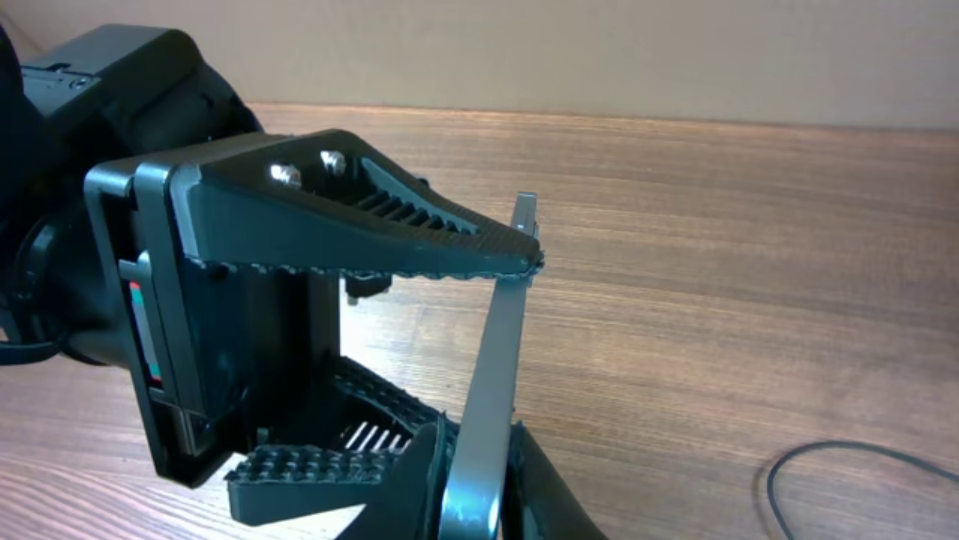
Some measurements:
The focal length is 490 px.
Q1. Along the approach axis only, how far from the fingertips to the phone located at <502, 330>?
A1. 1.4cm

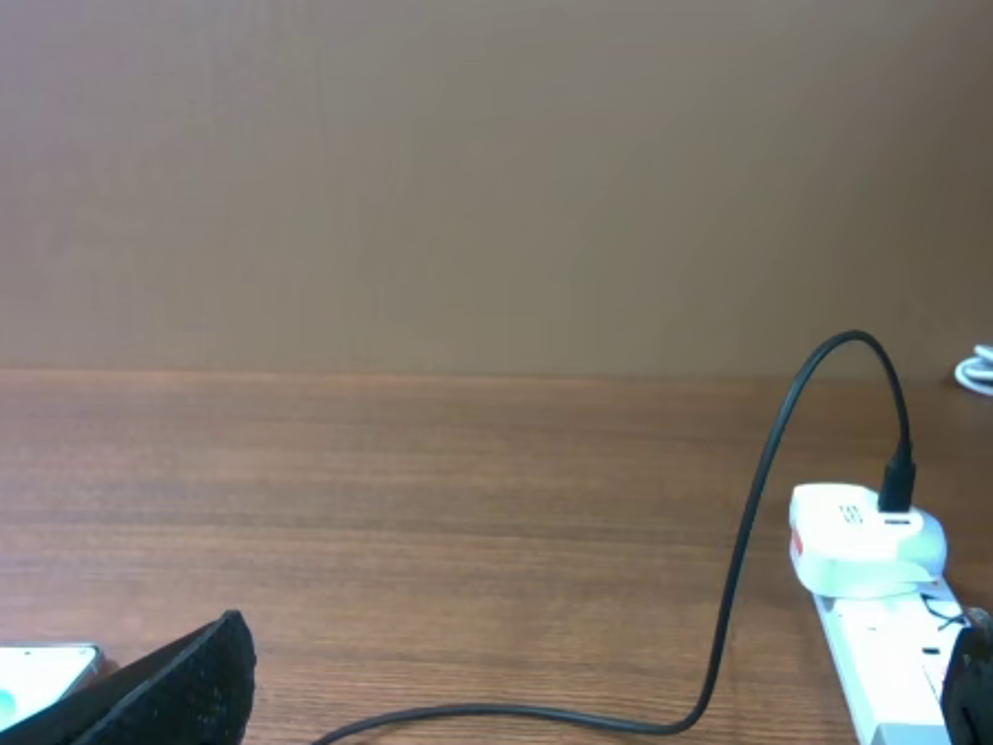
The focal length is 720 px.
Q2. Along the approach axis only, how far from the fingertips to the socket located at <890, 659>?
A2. 16.4cm

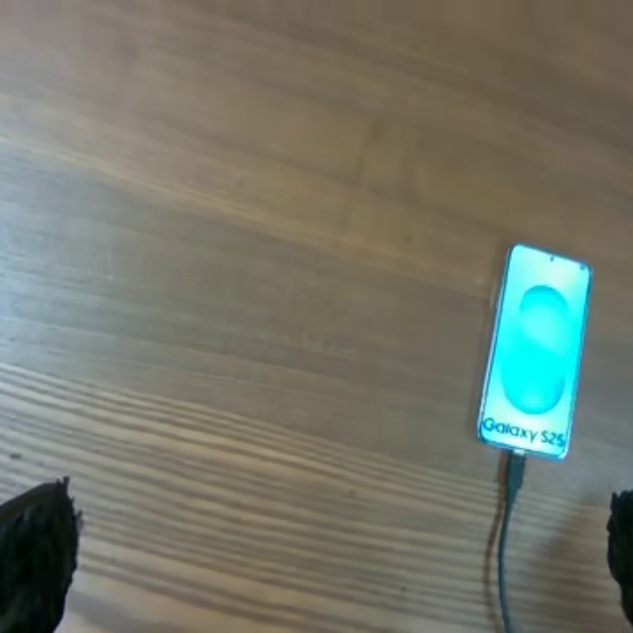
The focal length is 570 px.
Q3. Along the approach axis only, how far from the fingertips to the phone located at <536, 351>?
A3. 28.8cm

